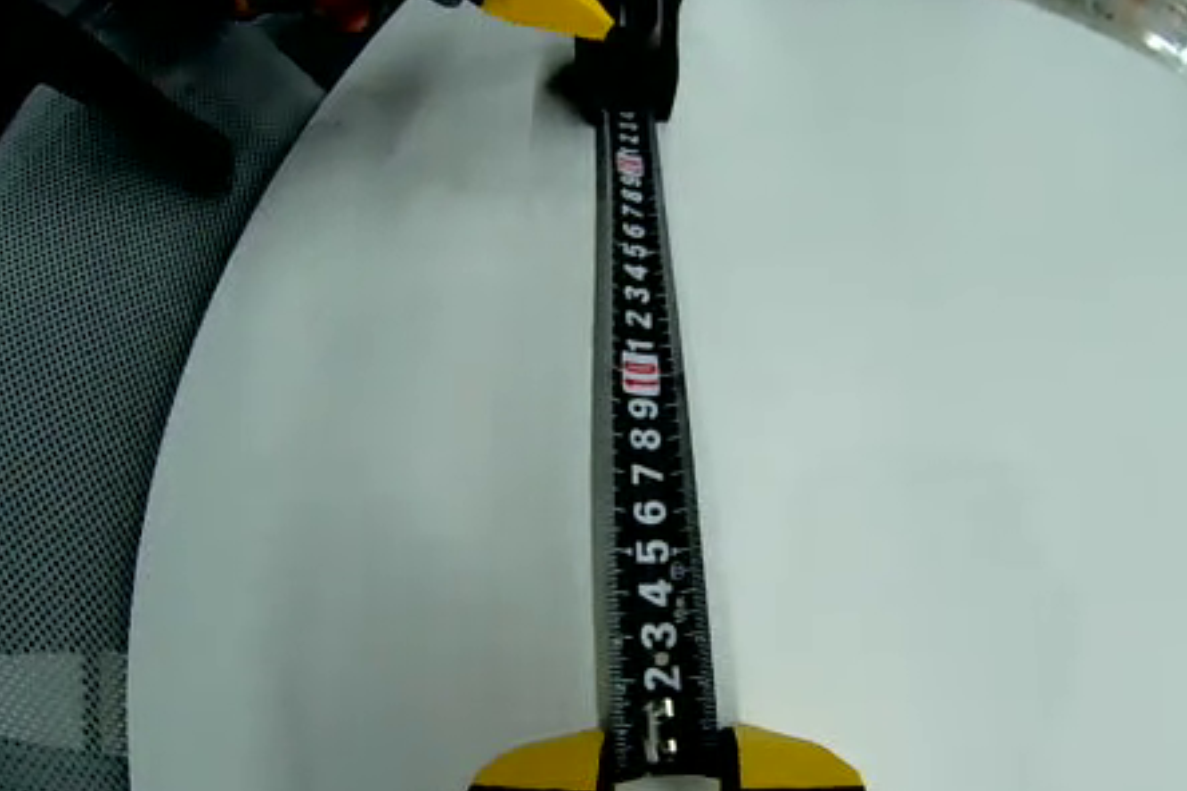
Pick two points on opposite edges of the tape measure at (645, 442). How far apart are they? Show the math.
Real size ~ 2.2 cm
Opposite edges: (599, 446), (687, 439)
Size in pixels = sqrt((687 - 599)**2 + (446 - 439)**2) = 88 px
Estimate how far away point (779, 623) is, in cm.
14.0
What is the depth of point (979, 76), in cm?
26.7
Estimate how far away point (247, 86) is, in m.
0.218
